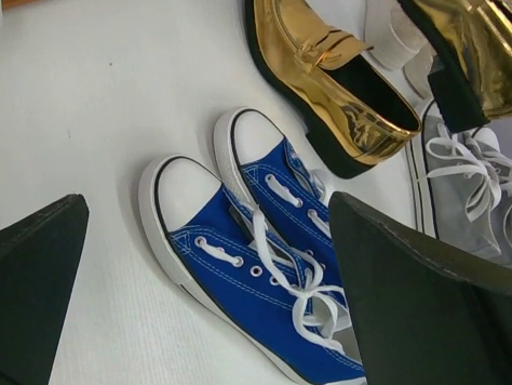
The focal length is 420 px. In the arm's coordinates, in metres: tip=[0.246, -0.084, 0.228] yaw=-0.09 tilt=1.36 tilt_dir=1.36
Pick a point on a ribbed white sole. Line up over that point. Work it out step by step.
Ribbed white sole: pixel (165, 254)
Where the gripper would land: (71, 282)
Gap right in the picture ≈ 0.067 m
Gap up in the picture ≈ 0.024 m
Picture right, in the arm's axes = (cos(yaw), sin(yaw)) = (cos(-0.09), sin(-0.09)) = (0.996, -0.090)
Picture up, in the arm's axes = (-sin(yaw), cos(yaw)) = (0.090, 0.996)
Move = gap right · picture right + gap up · picture up = 0.067 · (0.996, -0.090) + 0.024 · (0.090, 0.996) = (0.069, 0.018) m
Target = tip + move = (0.246, -0.084) + (0.069, 0.018) = (0.315, -0.066) m
Length of the move = √(0.069² + 0.018²) = 0.071 m
Lined up already (within 0.02 m)? 0.071 ≥ 0.02, so no
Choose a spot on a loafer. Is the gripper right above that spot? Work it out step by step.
Loafer: pixel (360, 121)
Where the gripper would land: (71, 282)
Gap right in the picture ≈ 0.261 m
Gap up in the picture ≈ 0.174 m
Picture right, in the arm's axes = (cos(yaw), sin(yaw)) = (cos(-0.09), sin(-0.09)) = (0.996, -0.090)
Picture up, in the arm's axes = (-sin(yaw), cos(yaw)) = (0.090, 0.996)
Move = gap right · picture right + gap up · picture up = 0.261 · (0.996, -0.090) + 0.174 · (0.090, 0.996) = (0.276, 0.150) m
Target = tip + move = (0.246, -0.084) + (0.276, 0.150) = (0.522, 0.066) m
Length of the move = √(0.276² + 0.150²) = 0.314 m
Lined up (within 0.02 m)? 0.314 ≥ 0.02, so no
